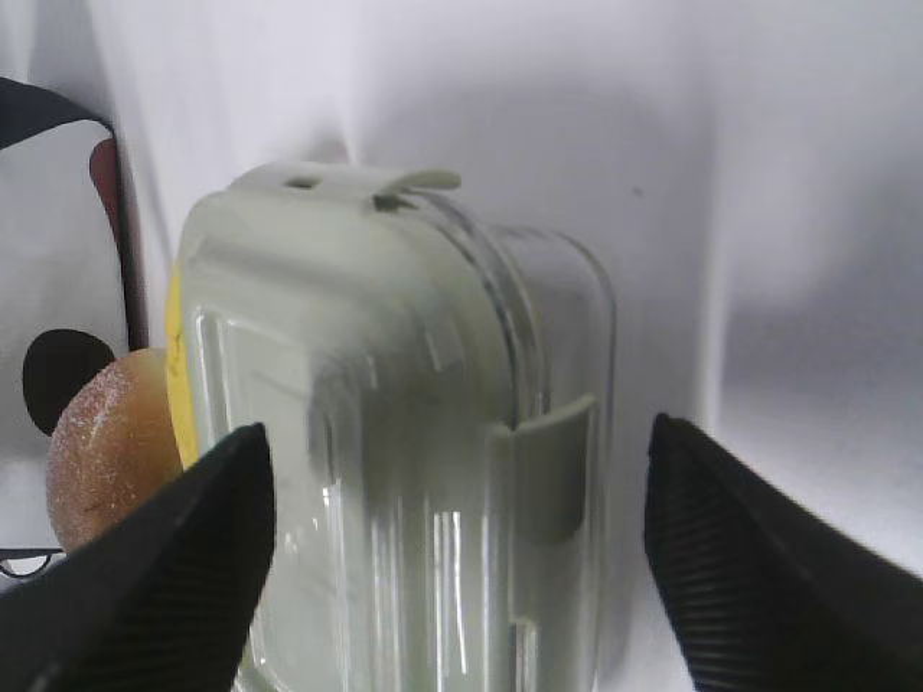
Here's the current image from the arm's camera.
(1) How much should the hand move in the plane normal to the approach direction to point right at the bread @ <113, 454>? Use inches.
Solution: left 5 in / down 3 in
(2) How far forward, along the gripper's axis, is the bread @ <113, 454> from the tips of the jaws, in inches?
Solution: 5 in
